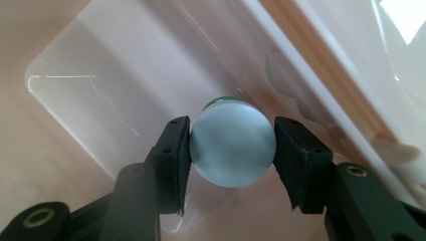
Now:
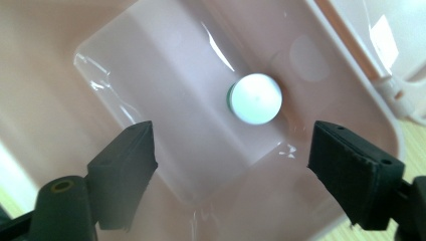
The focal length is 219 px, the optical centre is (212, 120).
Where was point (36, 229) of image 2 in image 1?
on the gripper
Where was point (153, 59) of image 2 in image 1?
[116, 76]
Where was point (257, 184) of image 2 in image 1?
[252, 208]
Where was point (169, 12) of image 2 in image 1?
[128, 15]
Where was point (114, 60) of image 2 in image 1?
[72, 81]
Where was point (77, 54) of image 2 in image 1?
[31, 75]
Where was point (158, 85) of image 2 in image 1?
[126, 106]
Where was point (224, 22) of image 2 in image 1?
[197, 21]
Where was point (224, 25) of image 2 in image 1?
[198, 25]
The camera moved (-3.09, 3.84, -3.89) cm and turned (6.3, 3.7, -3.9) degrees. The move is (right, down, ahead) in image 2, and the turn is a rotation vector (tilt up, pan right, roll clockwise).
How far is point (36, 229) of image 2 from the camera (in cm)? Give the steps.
In image 1: it moves with the camera, so can't triangulate
Estimated depth ≈ 4.8 cm
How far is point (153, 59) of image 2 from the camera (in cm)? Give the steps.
In image 1: (116, 76)
Lens distortion: small
Corrected for the turn = (116, 76) rotated by (-6.3, -3.7, 3.9) degrees = (103, 93)
Shift in x = 103 − 153 = -50 px
Pixels from centre = 103 − 212 = -109 px
Depth = (focal length × move right − pixels from centre × move ahead) ÷ shift = (219 × (-3.09) − (-109) × (-3.89)) ÷ (-50) = (-676.71 − 424.01) ÷ (-50) = -1100.72 ÷ (-50) = 22.0 cm
